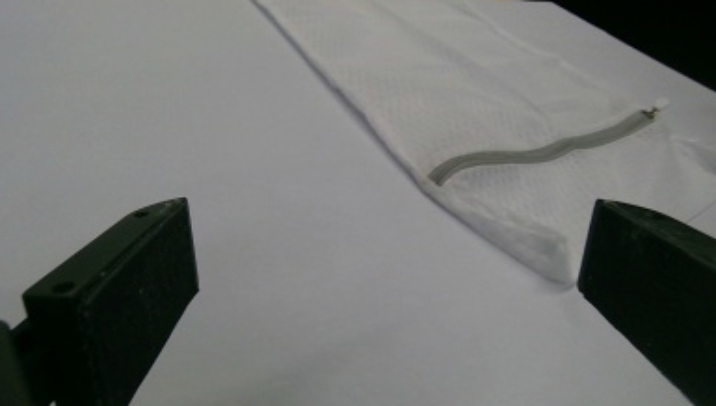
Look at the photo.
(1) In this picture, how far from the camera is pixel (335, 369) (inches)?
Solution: 6.1 in
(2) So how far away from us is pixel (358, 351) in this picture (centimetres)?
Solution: 16.3 cm
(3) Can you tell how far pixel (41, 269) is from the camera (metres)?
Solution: 0.153 m
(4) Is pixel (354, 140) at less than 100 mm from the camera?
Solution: no
